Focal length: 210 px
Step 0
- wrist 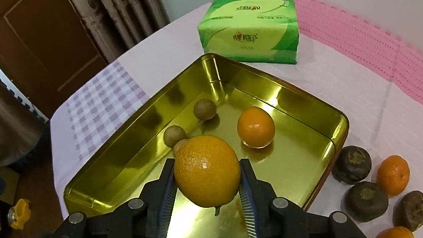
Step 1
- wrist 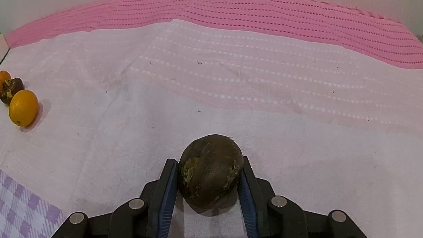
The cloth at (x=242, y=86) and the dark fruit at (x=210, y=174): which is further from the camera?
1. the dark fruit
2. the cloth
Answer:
2
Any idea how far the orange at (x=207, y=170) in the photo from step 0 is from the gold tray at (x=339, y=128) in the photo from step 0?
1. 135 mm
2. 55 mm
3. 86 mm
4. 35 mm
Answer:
1
